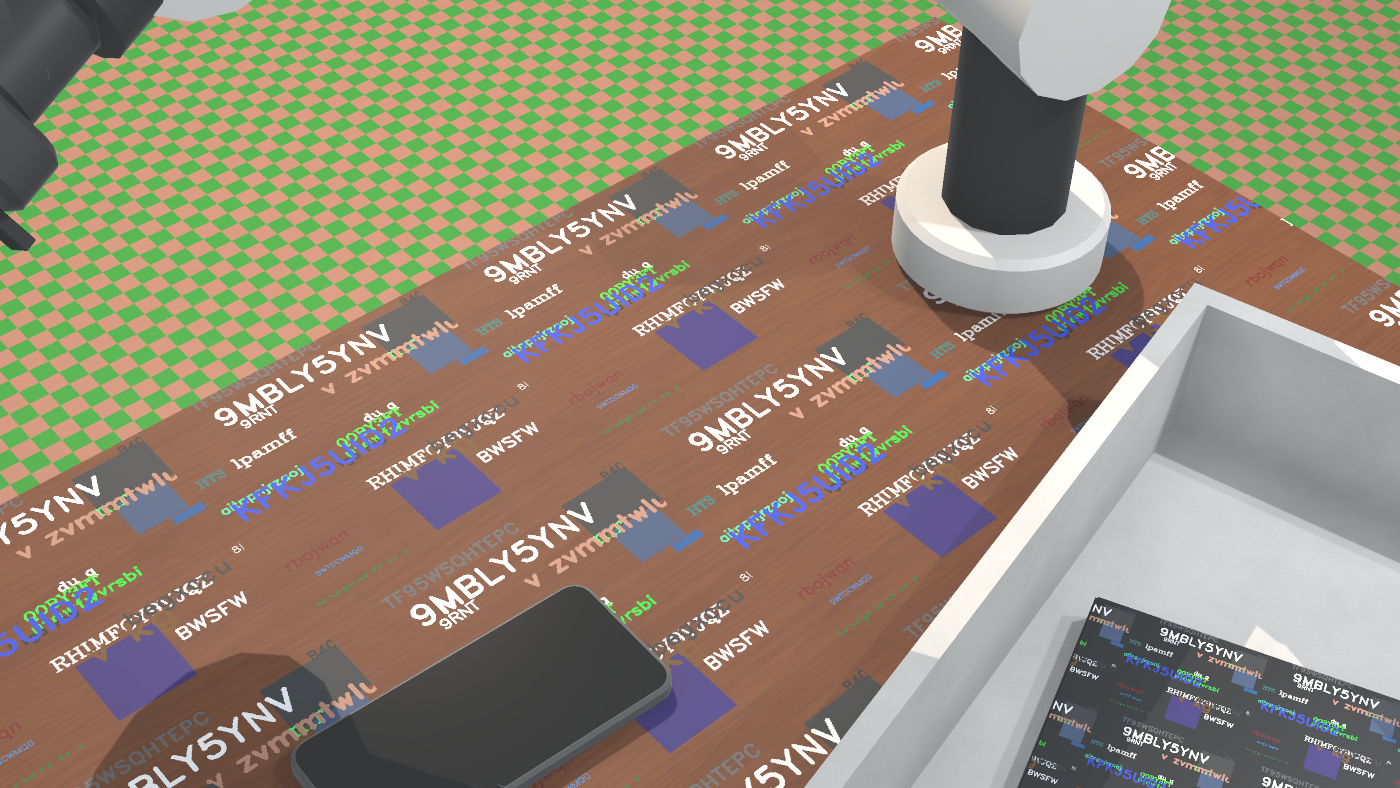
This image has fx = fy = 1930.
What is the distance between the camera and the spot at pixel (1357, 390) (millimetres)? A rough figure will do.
roughly 822 mm
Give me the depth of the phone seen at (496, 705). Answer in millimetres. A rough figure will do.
roughly 765 mm
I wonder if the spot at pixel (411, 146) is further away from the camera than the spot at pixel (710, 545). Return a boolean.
true
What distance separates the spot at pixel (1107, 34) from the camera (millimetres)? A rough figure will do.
roughly 852 mm
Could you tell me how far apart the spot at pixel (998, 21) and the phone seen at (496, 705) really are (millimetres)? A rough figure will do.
roughly 363 mm
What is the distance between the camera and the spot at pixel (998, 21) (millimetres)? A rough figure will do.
roughly 838 mm
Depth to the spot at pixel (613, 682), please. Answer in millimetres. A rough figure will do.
roughly 774 mm
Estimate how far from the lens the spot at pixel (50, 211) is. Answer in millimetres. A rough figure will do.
roughly 1960 mm
